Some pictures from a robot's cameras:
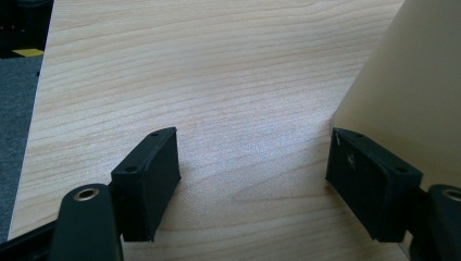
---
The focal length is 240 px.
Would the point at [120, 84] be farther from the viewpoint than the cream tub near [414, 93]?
yes

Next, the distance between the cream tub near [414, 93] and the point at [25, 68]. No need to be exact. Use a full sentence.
From the cream tub near [414, 93] to the point at [25, 68] it is 123 centimetres.

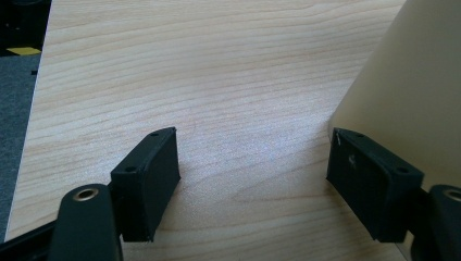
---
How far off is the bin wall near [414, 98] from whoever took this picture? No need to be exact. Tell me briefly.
The bin wall near [414, 98] sits 8 centimetres from the camera.

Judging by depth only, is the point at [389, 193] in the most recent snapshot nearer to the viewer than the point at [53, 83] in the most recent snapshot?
yes

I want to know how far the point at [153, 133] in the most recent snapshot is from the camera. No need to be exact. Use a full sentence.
The point at [153, 133] in the most recent snapshot appears at a camera distance of 9 centimetres.

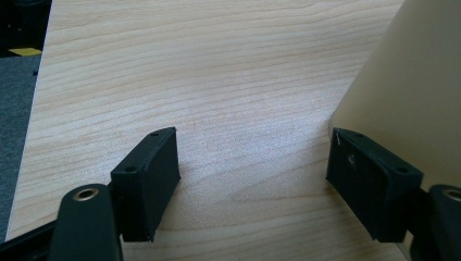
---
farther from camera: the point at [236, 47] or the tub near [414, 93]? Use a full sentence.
Of the point at [236, 47] and the tub near [414, 93], the one with the larger depth is the point at [236, 47].

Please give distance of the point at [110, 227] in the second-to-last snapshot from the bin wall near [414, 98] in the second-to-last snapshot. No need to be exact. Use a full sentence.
The distance from the point at [110, 227] in the second-to-last snapshot to the bin wall near [414, 98] in the second-to-last snapshot is 9 centimetres.

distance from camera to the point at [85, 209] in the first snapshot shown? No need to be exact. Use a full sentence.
The estimated depth of the point at [85, 209] in the first snapshot shown from the camera is 6 centimetres.

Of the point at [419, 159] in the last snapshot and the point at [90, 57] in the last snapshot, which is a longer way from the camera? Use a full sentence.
Between the point at [419, 159] in the last snapshot and the point at [90, 57] in the last snapshot, the greater distance from the camera belongs to the point at [90, 57] in the last snapshot.

